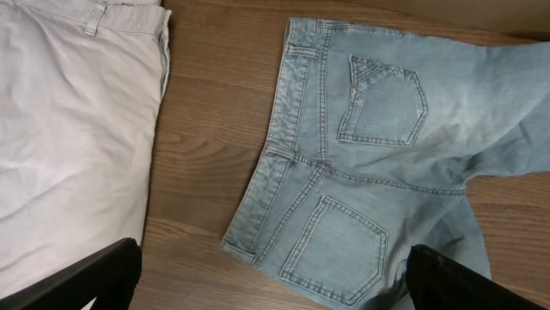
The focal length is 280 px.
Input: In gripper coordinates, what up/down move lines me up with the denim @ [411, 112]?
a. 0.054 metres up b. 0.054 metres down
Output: b
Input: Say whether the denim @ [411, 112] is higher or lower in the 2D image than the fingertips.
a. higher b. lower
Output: a
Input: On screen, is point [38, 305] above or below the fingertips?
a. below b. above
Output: a
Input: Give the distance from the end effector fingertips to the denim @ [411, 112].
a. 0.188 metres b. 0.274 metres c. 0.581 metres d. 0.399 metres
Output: d
